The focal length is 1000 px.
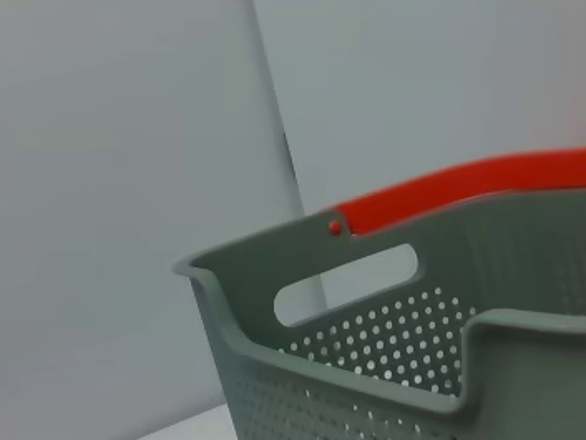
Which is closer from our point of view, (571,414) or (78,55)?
(571,414)

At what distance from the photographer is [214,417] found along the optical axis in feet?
3.040

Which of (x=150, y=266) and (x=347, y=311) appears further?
(x=150, y=266)

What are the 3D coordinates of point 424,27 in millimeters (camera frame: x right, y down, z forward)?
(99, -146, 767)

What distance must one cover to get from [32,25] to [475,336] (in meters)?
0.625

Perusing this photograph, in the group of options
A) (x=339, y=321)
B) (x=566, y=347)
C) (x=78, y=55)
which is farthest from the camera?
(x=78, y=55)

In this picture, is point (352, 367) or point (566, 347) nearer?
point (566, 347)

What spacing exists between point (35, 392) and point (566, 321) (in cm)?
65.3

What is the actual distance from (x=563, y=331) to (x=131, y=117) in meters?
0.647

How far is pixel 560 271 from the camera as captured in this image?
26.40 inches

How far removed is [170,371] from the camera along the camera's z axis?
0.932 metres

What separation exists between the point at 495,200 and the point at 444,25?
0.148 metres

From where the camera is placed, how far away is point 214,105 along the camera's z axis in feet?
3.078

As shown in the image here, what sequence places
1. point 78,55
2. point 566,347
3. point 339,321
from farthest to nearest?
point 78,55 → point 339,321 → point 566,347

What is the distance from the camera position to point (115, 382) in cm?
90.8

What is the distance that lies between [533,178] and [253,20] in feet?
1.245

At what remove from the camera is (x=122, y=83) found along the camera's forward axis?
895mm

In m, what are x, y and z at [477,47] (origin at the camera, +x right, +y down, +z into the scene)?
(0.132, -0.124, 0.730)

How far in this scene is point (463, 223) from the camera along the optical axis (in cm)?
69.0

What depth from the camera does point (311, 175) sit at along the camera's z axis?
37.53 inches

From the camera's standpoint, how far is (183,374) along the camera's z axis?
0.938m

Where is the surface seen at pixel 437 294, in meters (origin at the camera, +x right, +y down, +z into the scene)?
(0.097, 0.051, 0.690)

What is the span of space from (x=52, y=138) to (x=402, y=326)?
14.61 inches
